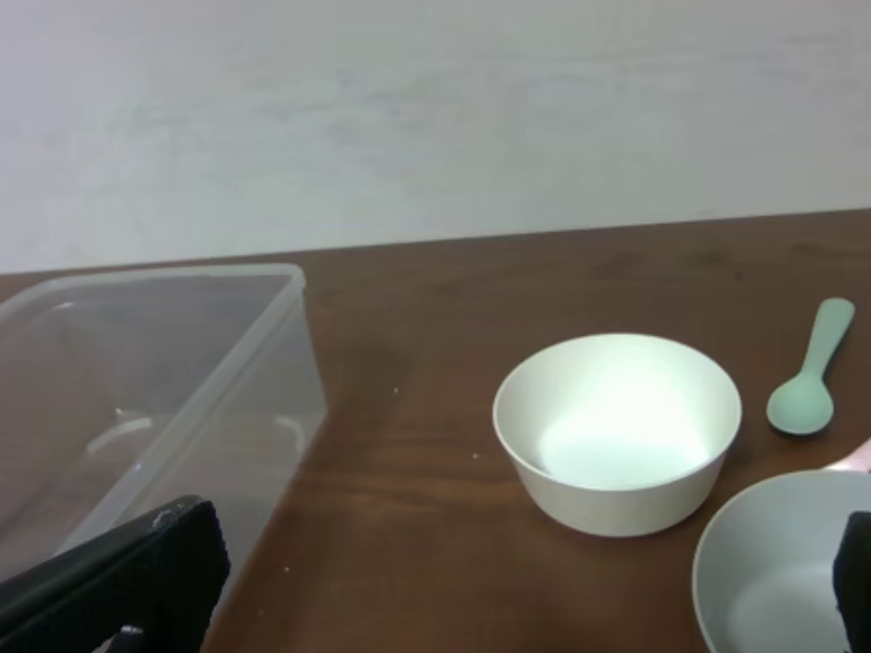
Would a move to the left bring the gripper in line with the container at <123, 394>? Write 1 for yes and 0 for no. 1
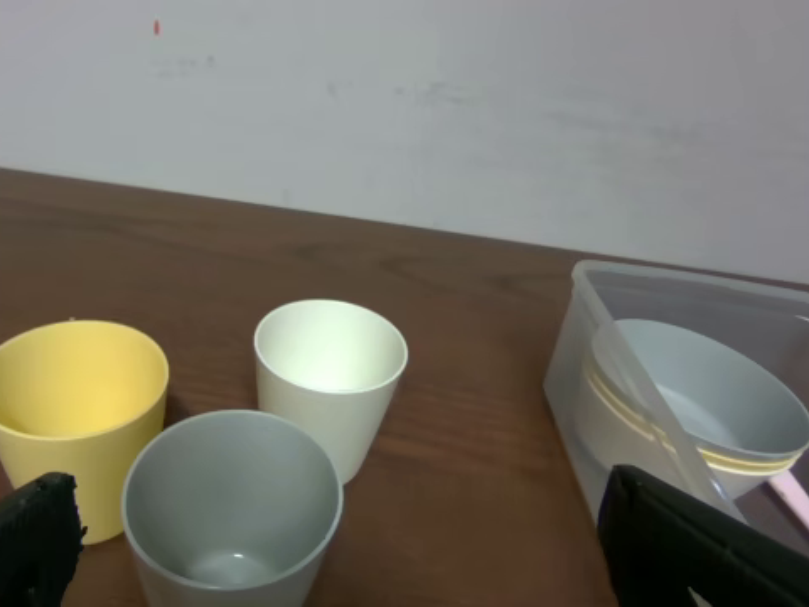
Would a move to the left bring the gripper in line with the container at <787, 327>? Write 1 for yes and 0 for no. 0
